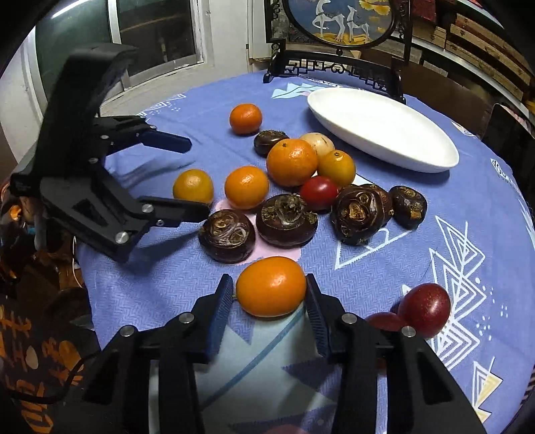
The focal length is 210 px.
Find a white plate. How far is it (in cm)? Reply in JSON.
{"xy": [376, 124], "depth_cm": 27.5}
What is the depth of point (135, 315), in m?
0.11
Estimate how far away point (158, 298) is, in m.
0.12
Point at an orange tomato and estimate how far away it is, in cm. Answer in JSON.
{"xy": [272, 286], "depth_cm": 10.1}
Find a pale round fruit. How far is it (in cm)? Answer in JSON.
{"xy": [318, 141], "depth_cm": 18.9}
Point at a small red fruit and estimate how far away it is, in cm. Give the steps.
Position in the image: (318, 192)
Endpoints: (310, 178), (330, 207)
Apparent span = √((330 - 310)² + (207 - 178)²) = 35 px
Actual span ≈ 2.8 cm
Depth = focal length · actual span / apparent span = 210 · 2.8 / 35 = 16.8 cm
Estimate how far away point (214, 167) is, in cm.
21.1
